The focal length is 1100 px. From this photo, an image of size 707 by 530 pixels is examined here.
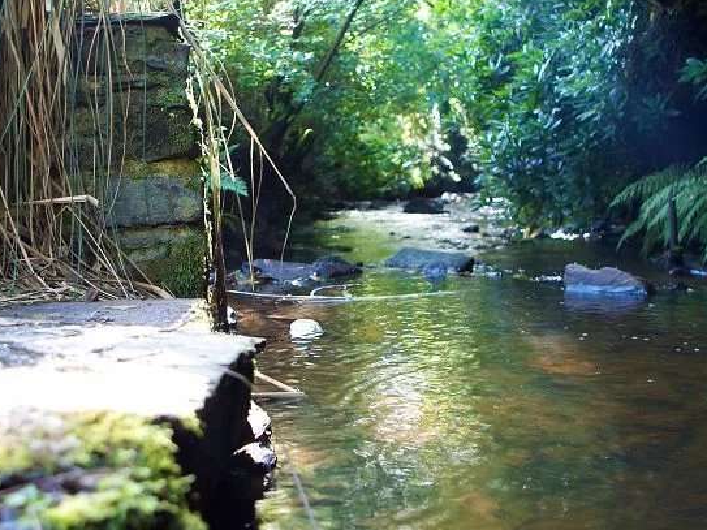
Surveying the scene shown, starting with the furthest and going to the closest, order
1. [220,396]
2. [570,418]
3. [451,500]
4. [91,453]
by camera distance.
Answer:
1. [570,418]
2. [451,500]
3. [220,396]
4. [91,453]

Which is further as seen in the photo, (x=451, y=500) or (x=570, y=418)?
(x=570, y=418)

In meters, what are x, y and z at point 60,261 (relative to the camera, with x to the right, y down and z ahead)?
(-0.68, -0.01, 2.53)

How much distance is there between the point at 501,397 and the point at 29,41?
1.76 m

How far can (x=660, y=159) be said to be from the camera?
327 inches

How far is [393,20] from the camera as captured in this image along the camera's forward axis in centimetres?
984

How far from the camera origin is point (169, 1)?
2.65 m

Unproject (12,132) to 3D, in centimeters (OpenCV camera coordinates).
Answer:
(-79, -31, 249)

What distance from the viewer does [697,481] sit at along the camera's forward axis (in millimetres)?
2550

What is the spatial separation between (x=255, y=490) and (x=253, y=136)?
0.73 m

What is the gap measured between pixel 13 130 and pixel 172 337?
934mm

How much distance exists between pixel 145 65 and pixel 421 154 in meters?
11.3

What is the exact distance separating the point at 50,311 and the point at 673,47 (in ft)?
18.5

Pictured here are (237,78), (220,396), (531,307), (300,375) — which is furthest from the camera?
(237,78)

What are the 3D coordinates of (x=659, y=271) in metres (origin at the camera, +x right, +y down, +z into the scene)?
(1.92, 0.04, 6.98)

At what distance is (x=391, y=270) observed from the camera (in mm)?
7313

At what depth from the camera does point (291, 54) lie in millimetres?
8833

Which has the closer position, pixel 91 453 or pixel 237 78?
pixel 91 453

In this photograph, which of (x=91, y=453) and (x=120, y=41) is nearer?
(x=91, y=453)

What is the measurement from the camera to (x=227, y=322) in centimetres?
308

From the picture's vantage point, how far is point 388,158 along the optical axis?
13.0 metres

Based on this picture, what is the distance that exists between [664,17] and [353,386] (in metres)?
3.97

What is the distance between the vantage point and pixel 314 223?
469 inches
